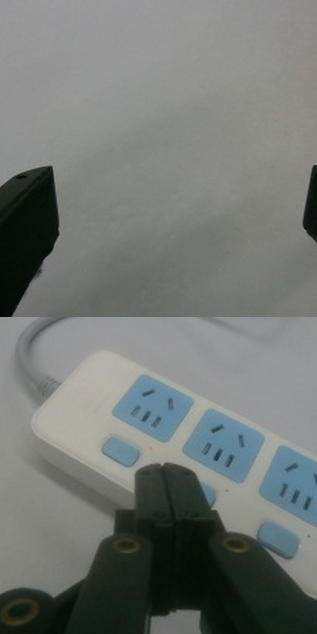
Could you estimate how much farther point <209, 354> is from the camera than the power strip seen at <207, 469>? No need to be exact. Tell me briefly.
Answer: Around 8 centimetres deeper.
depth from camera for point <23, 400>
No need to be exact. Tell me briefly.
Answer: Roughly 20 centimetres.
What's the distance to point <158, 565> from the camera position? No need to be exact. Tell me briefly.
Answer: Its depth is about 8 centimetres.
